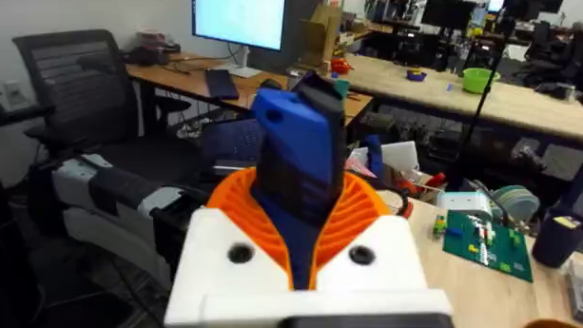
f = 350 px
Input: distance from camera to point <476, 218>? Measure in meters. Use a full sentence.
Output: Point <476, 218> is at a depth of 0.799 meters.
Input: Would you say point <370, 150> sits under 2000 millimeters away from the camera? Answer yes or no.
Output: yes
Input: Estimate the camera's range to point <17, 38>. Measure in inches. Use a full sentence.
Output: Measured from the camera, point <17, 38> is 55.3 inches away.
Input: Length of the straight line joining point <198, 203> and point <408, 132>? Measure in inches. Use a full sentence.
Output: The segment joining point <198, 203> and point <408, 132> has a length of 104.1 inches.
